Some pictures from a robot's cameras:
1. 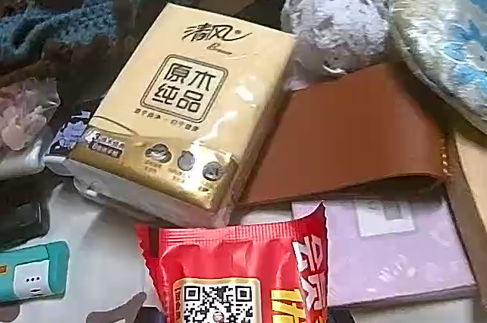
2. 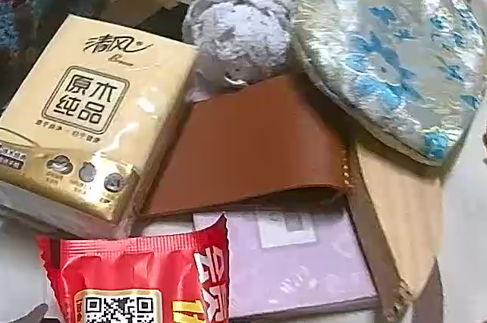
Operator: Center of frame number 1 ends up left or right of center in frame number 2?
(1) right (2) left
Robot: (2) left
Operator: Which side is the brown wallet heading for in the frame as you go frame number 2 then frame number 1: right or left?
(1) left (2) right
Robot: (2) right
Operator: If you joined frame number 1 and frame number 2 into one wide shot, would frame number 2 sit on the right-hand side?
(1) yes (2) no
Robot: (1) yes
